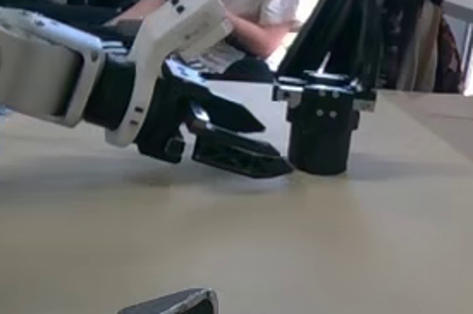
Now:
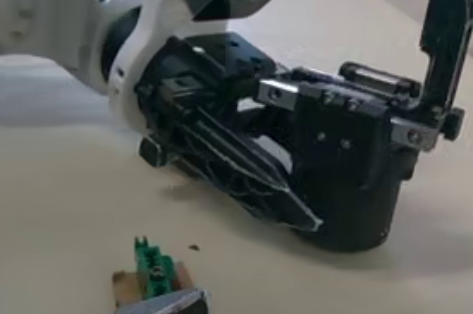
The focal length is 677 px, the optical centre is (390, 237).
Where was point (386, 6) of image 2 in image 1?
[459, 158]
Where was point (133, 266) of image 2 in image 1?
out of view
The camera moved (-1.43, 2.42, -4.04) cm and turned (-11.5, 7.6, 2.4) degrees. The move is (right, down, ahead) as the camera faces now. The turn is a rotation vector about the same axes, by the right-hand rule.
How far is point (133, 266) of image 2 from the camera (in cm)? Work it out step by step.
Same point in image 1: out of view, so can't triangulate
Depth by eye ~ 25.6 cm
